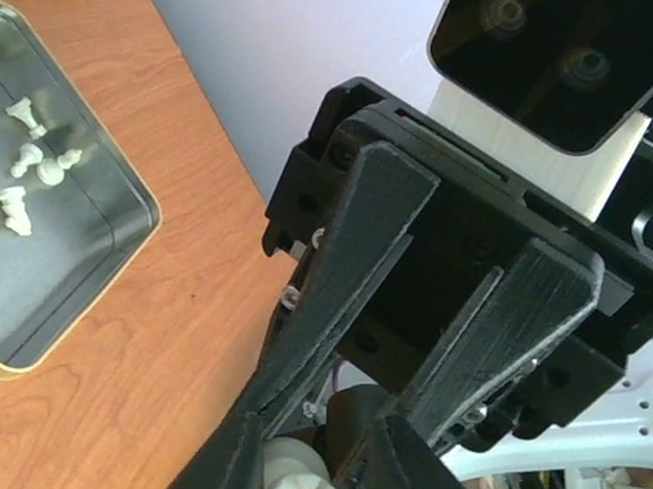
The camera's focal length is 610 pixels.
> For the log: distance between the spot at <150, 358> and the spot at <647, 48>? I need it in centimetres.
42.0 centimetres.
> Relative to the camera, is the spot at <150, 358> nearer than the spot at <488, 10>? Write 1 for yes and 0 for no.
0
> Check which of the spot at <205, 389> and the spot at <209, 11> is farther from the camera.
The spot at <209, 11>.
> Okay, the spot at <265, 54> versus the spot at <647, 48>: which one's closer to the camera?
The spot at <647, 48>.
